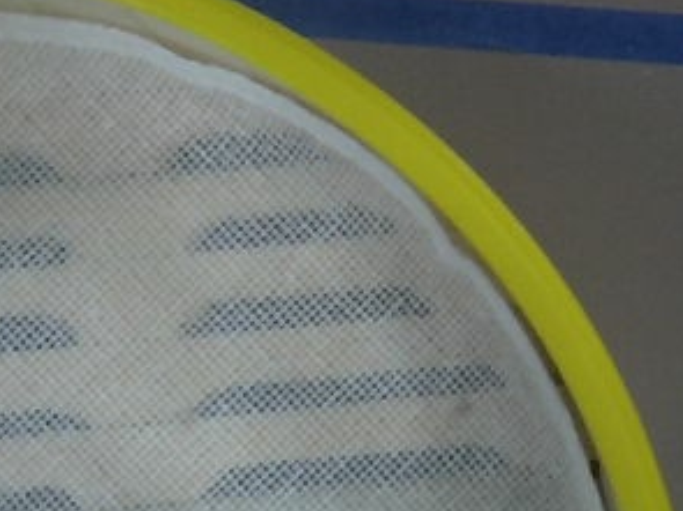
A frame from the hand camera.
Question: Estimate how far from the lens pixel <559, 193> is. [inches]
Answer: About 8.0 in

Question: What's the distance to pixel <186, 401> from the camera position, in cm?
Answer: About 18.5 cm

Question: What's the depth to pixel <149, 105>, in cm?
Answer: About 18.4 cm

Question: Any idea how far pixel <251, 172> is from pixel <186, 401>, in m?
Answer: About 0.040 m

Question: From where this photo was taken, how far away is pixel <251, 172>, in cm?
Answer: About 18.3 cm

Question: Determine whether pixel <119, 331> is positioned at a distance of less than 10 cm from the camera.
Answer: No

